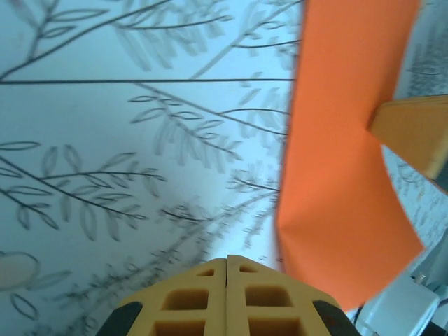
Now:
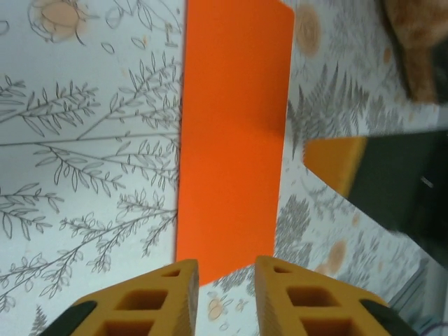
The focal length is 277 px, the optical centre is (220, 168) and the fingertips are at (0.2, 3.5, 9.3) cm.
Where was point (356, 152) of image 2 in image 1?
out of view
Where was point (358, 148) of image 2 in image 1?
out of view
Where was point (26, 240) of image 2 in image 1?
[112, 241]
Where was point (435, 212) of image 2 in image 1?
out of view
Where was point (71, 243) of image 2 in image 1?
[169, 241]
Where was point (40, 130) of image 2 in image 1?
[141, 58]
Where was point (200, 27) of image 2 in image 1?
out of view
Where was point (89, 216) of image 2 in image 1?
[194, 202]
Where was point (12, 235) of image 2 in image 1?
[94, 235]
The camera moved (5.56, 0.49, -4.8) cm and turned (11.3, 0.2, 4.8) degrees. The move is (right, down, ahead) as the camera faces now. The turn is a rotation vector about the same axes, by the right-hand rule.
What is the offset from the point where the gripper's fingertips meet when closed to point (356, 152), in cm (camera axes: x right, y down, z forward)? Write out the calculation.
In image 1: out of view, so can't triangulate
Depth ~ 15.1 cm
Right of the camera = (x - centre x) * depth / focal length = (356 - 220) * 15.1 / 277 = 7.4 cm
Down from the camera = (y - centre y) * depth / focal length = (152 - 168) * 15.1 / 277 = -0.9 cm
Offset = (right, down, depth) - fingertips = (7.4, -0.9, 15.1) - (0.2, 3.5, 9.3) = (7.2, -4.4, 5.8) cm
Between the fingers? no
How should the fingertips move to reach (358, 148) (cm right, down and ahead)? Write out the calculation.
In image 1: out of view, so can't triangulate
Depth ~ 15.0 cm
Right of the camera = (x - centre x) * depth / focal length = (358 - 220) * 15.0 / 277 = 7.5 cm
Down from the camera = (y - centre y) * depth / focal length = (148 - 168) * 15.0 / 277 = -1.1 cm
Offset = (right, down, depth) - fingertips = (7.5, -1.1, 15.0) - (0.2, 3.5, 9.3) = (7.3, -4.6, 5.7) cm
Between the fingers? no
